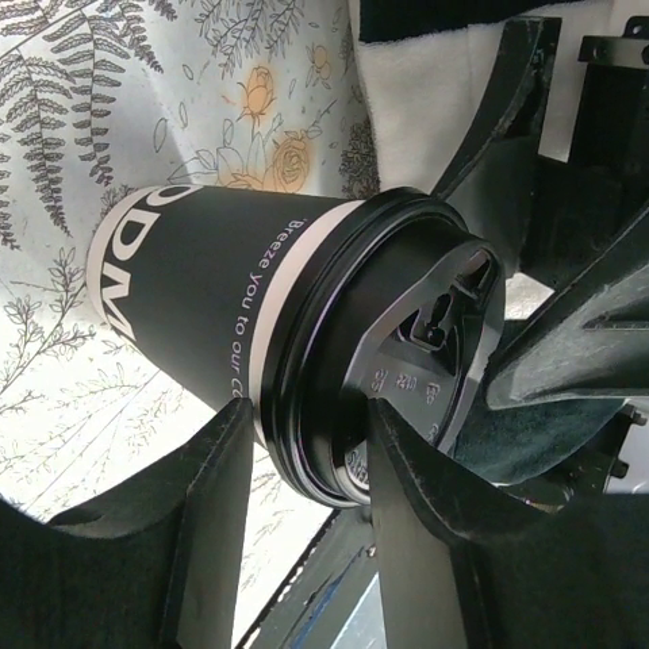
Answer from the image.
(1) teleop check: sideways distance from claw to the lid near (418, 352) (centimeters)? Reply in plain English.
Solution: It comes to 2.7cm to the right.
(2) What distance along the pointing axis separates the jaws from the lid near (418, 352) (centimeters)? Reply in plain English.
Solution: The lid near (418, 352): 0.9cm.
